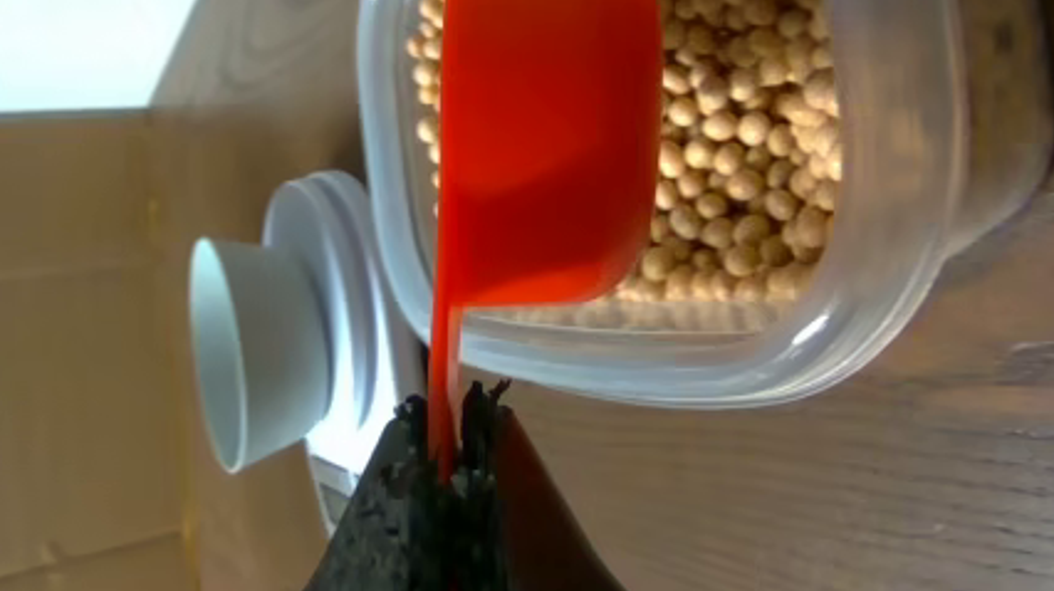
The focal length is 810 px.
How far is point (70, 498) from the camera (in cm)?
107.3
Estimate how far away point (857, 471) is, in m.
0.184
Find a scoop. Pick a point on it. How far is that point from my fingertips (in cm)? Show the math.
Where the fingertips would meet: at (428, 483), depth ≈ 9.5 cm
Scoop: at (550, 105), depth ≈ 9.8 cm
Forward = object depth - fingertip depth = 9.8 - 9.5 = 0.3 cm
Right of the fingertips ≈ 1.5 cm
Down from the fingertips ≈ -4.5 cm
Straight-line distance = √(forward² + right² + down²) = √(0.3² + 1.5² + (-4.5)²) = 4.8 cm
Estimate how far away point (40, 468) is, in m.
1.063
